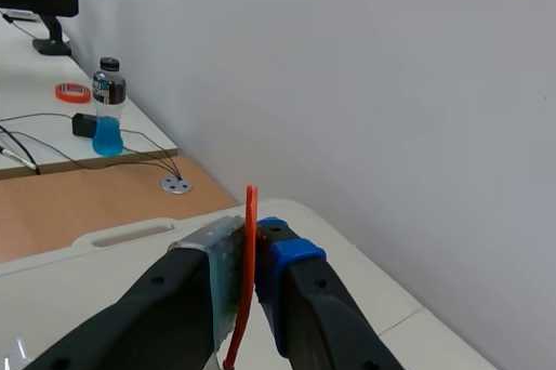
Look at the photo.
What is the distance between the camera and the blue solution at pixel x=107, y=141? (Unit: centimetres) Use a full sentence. Looking through the camera, the blue solution at pixel x=107, y=141 is about 100.5cm away.
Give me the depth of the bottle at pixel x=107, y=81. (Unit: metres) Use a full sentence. From where the picture was taken, the bottle at pixel x=107, y=81 is about 0.908m away.
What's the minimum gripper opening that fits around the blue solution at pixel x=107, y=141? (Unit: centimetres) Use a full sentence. The blue solution at pixel x=107, y=141 has a width of 6.2cm.
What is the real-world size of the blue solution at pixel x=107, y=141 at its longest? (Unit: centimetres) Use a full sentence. From one end to the other, the blue solution at pixel x=107, y=141 is roughly 8.9cm.
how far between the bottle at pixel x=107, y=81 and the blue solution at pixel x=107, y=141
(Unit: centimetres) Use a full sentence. The blue solution at pixel x=107, y=141 lies at a distance from the bottle at pixel x=107, y=81 of about 15.2cm.
